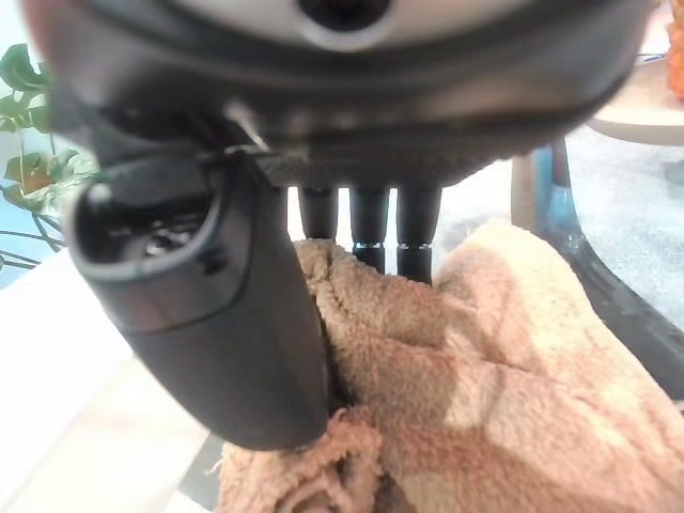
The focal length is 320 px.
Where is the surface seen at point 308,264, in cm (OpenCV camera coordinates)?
(-0.9, 0.0, 9.0)

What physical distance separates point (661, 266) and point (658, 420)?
0.200 metres

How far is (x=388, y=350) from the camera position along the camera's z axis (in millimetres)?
75

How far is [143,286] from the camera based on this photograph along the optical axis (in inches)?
1.88

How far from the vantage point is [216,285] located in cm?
5.0

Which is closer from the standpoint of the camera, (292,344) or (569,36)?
(569,36)

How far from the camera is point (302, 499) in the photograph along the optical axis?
70 mm

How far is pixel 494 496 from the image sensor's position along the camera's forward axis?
6.8cm

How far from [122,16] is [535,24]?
0.051 metres

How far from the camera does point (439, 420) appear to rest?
7.1 centimetres

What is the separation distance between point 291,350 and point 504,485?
56 mm

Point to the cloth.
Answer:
[482,395]

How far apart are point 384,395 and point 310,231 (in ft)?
0.249

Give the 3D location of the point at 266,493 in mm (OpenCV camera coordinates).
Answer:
(-16, 51, 71)

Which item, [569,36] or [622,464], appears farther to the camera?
[622,464]

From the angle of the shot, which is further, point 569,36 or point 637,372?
point 637,372

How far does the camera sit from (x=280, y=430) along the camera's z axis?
6.9cm

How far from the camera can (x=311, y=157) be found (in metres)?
0.060
